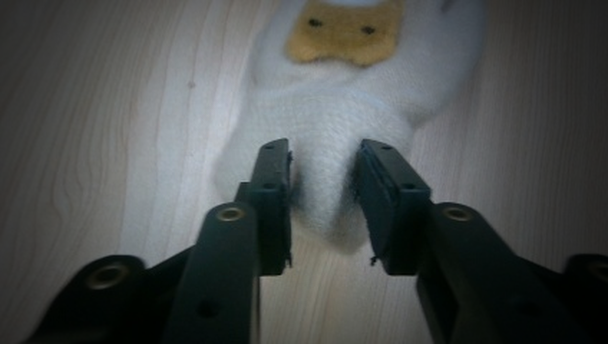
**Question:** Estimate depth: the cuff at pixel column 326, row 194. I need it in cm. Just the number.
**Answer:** 11.3

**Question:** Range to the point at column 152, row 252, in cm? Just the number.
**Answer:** 15.2

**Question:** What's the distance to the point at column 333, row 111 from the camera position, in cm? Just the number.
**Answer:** 12.1

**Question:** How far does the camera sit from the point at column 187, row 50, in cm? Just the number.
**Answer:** 17.9

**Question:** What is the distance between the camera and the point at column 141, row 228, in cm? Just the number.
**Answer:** 15.5

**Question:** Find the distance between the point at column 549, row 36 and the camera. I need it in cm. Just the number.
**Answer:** 17.6

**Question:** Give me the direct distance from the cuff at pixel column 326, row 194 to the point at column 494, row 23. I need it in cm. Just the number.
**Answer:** 15.4

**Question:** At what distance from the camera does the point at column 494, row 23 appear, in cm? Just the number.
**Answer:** 17.9

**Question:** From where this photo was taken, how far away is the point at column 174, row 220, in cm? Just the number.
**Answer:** 15.5

